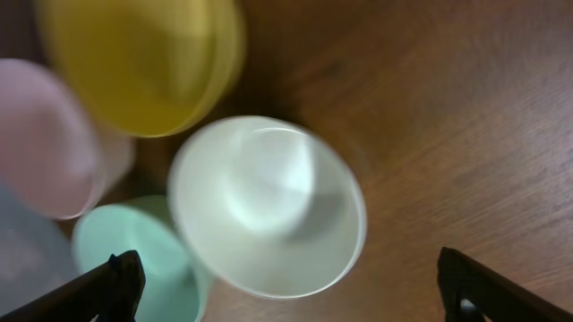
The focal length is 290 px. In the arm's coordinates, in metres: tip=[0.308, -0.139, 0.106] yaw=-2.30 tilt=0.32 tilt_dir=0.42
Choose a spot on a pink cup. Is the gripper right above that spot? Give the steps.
Pink cup: at (66, 156)
Spot straight below the gripper: (332, 164)
Error right in the image ≈ -0.235 m
Error up in the image ≈ -0.013 m (as if seen from straight overhead; perspective puts the point's pixel above the landing spot)
Image right, in the arm's axes = (cos(yaw), sin(yaw)) = (cos(-2.30), sin(-2.30)) = (-0.666, -0.746)
Image up, in the arm's axes = (-sin(yaw), cos(yaw)) = (0.746, -0.666)
Move = error right · image right + error up · image up = -0.235 · (-0.666, -0.746) + (-0.013) · (0.746, -0.666) = (0.147, 0.184) m
Target = tip + move = (0.308, -0.139) + (0.147, 0.184) = (0.455, 0.045) m
Distance to move = √(0.147² + 0.184²) = 0.236 m
Lined up (within 0.02 m)? 0.236 ≥ 0.02, so no
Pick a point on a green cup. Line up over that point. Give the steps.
Green cup: at (126, 226)
Spot straight below the gripper: (332, 164)
Error right in the image ≈ -0.181 m
Error up in the image ≈ -0.075 m
Image right, in the arm's axes = (cos(yaw), sin(yaw)) = (cos(-2.30), sin(-2.30)) = (-0.666, -0.746)
Image up, in the arm's axes = (-sin(yaw), cos(yaw)) = (0.746, -0.666)
Move = error right · image right + error up · image up = -0.181 · (-0.666, -0.746) + (-0.075) · (0.746, -0.666) = (0.065, 0.185) m
Target = tip + move = (0.308, -0.139) + (0.065, 0.185) = (0.373, 0.046) m
Distance to move = √(0.065² + 0.185²) = 0.196 m
Lined up before the move (within 0.02 m)? 0.196 ≥ 0.02, so no
